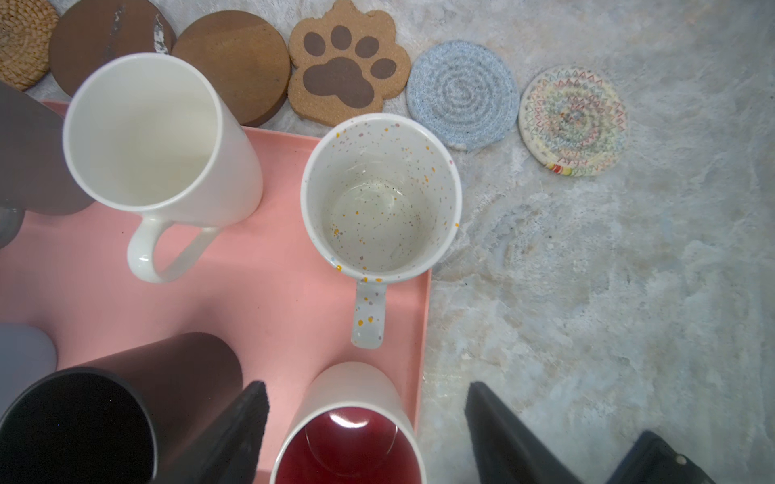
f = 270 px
Question: The speckled mug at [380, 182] or the paw coaster at [348, 57]: which one is nearer the fingertips?
a. the paw coaster b. the speckled mug
Answer: b.

Question: Teleop check — nudging the hand 0.11 metres forward, would it still be short of the grey-blue coaster at [461, 86]?
a. No b. Yes
Answer: b.

Question: Determine the left-right offset of the grey-blue coaster at [461, 86] from the fingertips.
a. right by 0.094 metres b. left by 0.094 metres
Answer: a.

Question: In the wrist cam, what up/down offset separates the end effector's pointing axis from the grey-blue coaster at [461, 86]?
a. down by 0.095 metres b. up by 0.095 metres
Answer: b.

